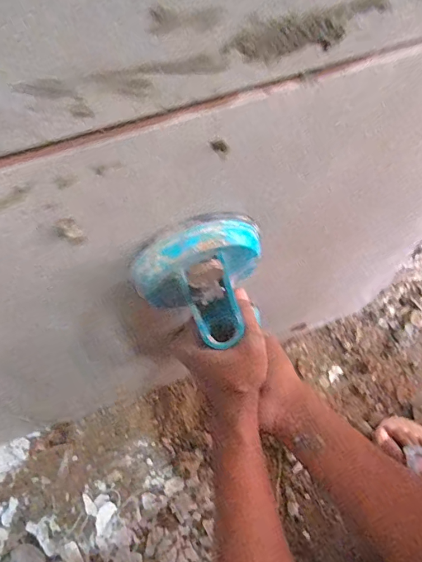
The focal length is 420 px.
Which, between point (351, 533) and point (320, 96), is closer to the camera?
point (320, 96)

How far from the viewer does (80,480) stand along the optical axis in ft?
2.282

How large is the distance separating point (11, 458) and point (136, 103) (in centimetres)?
71.2

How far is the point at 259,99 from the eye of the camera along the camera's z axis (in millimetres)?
229

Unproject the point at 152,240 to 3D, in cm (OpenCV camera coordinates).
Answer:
(-4.2, -2.9, 30.6)

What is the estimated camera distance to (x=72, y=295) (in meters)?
0.342

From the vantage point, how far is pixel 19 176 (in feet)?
0.714

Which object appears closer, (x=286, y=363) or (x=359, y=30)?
(x=359, y=30)

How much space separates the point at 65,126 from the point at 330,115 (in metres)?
0.158

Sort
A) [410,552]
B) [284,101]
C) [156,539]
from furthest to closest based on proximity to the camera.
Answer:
1. [156,539]
2. [410,552]
3. [284,101]

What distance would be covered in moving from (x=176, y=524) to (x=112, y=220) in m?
0.560

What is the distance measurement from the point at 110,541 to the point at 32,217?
0.592 metres

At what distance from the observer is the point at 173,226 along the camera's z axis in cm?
30.1

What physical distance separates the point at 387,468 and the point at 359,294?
46.6cm

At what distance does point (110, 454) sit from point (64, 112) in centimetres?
64.0

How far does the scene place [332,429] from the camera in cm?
40.1

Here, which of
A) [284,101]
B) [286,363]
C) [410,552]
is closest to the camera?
[284,101]

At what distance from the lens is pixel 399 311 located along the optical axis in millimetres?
809

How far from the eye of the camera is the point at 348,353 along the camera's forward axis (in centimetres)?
77.6

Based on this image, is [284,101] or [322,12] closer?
[322,12]

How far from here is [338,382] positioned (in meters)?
0.752

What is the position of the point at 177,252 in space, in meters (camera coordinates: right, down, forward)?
(-0.024, -0.020, 0.305)

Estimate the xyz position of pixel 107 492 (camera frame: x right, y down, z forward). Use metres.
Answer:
(-0.166, 0.337, 0.675)
